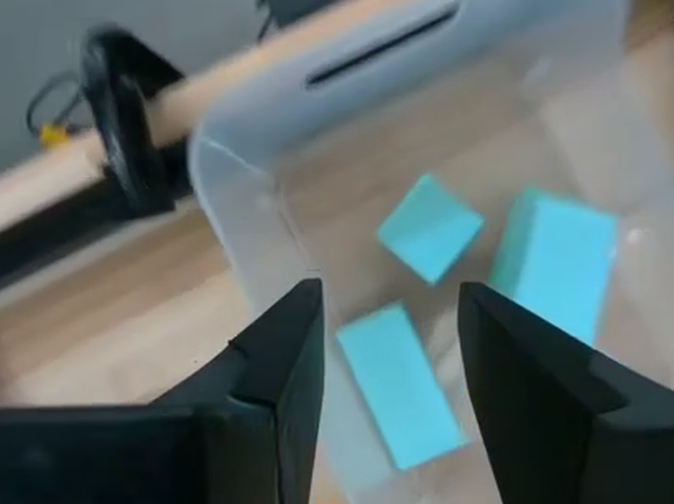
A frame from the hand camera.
**Please, the length of the light blue block @ x=385, y=357? Answer in a sentence.**
In the real world, the longest dimension of the light blue block @ x=385, y=357 is about 62 mm.

**Ignore everything else; how wide is the light blue block @ x=385, y=357? Answer in a sentence.**
Side to side, the width of the light blue block @ x=385, y=357 is about 29 mm.

